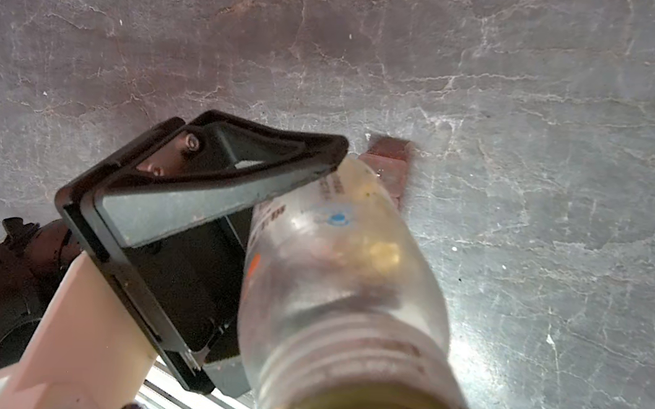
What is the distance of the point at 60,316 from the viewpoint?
0.132m

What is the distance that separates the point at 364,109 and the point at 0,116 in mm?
464

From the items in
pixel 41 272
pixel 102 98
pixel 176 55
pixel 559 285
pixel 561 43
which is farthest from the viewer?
pixel 102 98

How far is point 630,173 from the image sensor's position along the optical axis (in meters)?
0.319

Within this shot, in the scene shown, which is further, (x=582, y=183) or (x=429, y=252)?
(x=429, y=252)

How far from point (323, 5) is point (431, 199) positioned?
7.09 inches

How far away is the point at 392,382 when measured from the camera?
6.7 cm

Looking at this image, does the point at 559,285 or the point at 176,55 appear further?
the point at 176,55

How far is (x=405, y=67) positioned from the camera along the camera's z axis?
1.140 ft

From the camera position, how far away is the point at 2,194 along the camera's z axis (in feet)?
1.665

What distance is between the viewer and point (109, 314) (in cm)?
15.2

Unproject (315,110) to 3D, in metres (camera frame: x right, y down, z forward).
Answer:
(-0.013, -0.080, 0.374)

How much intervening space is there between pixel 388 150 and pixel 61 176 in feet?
1.272

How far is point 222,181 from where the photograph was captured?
0.128m

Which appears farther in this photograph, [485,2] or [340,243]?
[485,2]

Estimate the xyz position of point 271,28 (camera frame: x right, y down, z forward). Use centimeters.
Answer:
(-5.3, -15.1, 37.3)

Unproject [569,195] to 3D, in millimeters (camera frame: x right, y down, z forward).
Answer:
(177, -7, 331)

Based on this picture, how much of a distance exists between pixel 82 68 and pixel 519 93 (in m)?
0.438

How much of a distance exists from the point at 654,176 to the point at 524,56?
0.383 feet

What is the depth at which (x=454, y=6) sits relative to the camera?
33.1 cm

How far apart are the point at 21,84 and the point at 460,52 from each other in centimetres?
49.5

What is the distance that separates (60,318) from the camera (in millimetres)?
132

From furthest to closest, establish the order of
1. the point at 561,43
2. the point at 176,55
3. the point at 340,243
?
the point at 176,55 → the point at 561,43 → the point at 340,243
